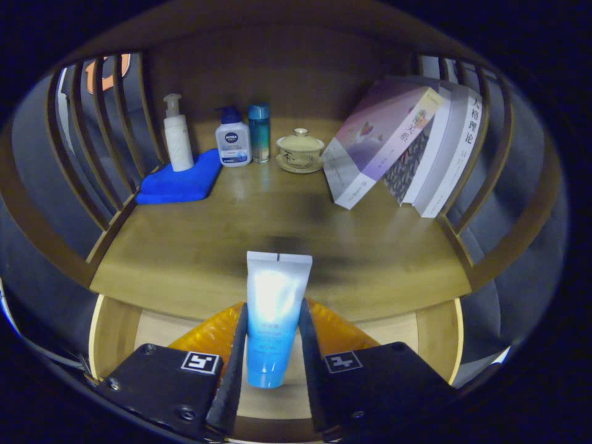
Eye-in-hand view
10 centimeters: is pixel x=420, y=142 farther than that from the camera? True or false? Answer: True
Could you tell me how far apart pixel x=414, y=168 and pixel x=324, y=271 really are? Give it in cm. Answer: It comes to 21.8 centimeters.
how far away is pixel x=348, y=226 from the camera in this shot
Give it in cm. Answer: It's roughly 25.5 centimeters from the lens.
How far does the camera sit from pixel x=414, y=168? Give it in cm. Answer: About 24.7 centimeters.
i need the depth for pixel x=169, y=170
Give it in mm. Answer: About 318 millimeters from the camera.
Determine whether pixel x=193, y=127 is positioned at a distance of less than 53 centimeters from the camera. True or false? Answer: True
